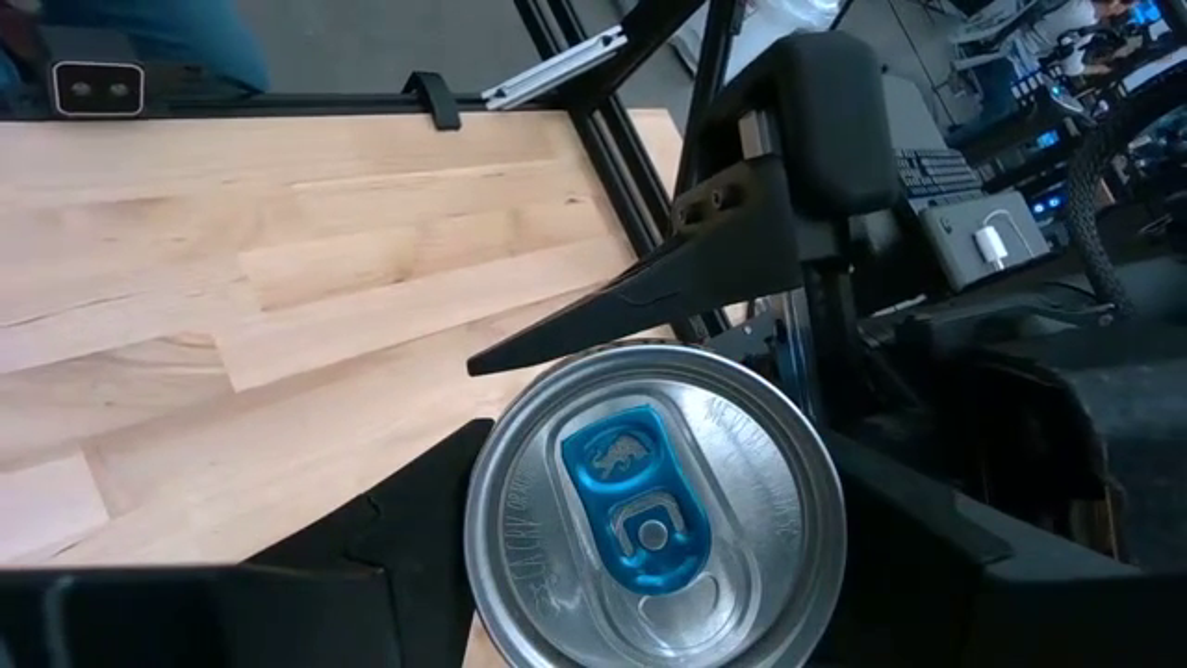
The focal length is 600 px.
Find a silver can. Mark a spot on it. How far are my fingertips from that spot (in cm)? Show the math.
Where the fingertips would meet: at (646, 439), depth ≈ 10.9 cm
Silver can: at (657, 509), depth ≈ 7.9 cm
Forward = object depth - fingertip depth = 7.9 - 10.9 = -3.0 cm
Right of the fingertips ≈ -0.1 cm
Down from the fingertips ≈ 0.4 cm
Distance = √(forward² + right² + down²) = √((-3.0)² + (-0.1)² + 0.4²) = 3.0 cm
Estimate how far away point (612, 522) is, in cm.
7.9
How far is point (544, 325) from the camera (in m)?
0.136
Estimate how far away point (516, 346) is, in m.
0.136
